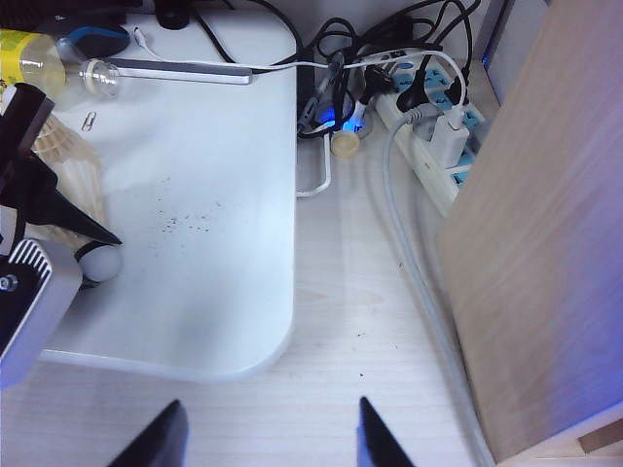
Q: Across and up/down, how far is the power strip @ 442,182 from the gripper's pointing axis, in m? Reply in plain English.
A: The in-plane displacement from the gripper axis to the power strip @ 442,182 amounts to 0.126m to the right and 0.106m down.
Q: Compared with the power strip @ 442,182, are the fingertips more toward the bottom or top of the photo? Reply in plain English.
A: The fingertips are nearer the bottom of the photo than the power strip @ 442,182.
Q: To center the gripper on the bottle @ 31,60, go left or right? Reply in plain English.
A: Relative to the end effector, the bottle @ 31,60 falls on the left.
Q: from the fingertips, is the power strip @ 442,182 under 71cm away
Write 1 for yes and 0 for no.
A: 1
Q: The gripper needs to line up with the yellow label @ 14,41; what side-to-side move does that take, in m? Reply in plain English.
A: To line the gripper up with the yellow label @ 14,41, it needs to move 0.268m to the left.
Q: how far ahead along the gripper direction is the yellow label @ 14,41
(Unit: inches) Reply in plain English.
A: In the gripper's forward direction, the gap from the tips to the yellow label @ 14,41 measures 14.0in.
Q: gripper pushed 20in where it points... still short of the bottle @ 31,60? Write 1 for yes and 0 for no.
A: 0
